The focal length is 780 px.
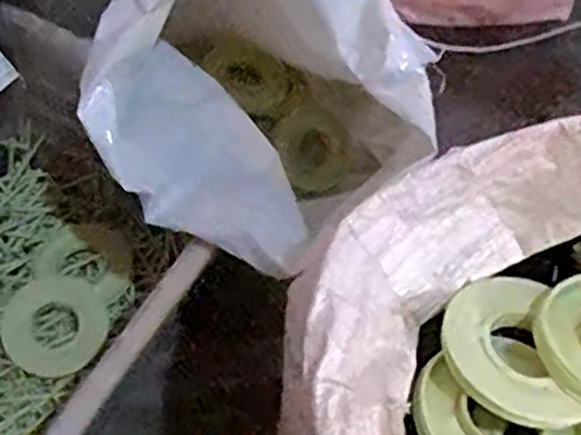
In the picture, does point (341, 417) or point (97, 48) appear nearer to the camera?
point (341, 417)

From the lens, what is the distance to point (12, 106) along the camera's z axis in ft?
3.235

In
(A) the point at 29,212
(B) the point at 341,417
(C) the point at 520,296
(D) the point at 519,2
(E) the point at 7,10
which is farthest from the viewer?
(D) the point at 519,2

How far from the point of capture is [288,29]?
1080 millimetres

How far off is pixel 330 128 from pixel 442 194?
0.581 m

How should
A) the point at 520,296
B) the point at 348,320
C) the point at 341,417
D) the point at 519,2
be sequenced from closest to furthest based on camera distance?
the point at 341,417 < the point at 348,320 < the point at 520,296 < the point at 519,2

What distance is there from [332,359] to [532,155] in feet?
0.734

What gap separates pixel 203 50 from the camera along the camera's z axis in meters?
1.072

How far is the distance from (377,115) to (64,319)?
0.565 metres

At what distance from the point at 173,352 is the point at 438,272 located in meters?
0.468

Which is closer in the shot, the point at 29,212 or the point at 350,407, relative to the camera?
the point at 350,407

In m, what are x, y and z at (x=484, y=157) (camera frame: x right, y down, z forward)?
(0.148, -0.047, 0.633)

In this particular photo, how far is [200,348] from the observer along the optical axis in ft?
3.432

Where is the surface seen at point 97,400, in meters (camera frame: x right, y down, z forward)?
(-0.173, 0.165, 0.679)

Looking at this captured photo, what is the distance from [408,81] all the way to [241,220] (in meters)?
0.251

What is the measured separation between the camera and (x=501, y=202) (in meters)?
0.658

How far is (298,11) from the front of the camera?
1.061 meters

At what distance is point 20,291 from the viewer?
989 mm

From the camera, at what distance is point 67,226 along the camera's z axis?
1074 millimetres

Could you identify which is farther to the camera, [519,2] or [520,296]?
[519,2]

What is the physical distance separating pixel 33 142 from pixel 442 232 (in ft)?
2.082

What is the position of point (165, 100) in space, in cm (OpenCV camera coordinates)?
(-13.5, -12.7, 82.8)

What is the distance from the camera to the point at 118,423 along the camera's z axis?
966mm
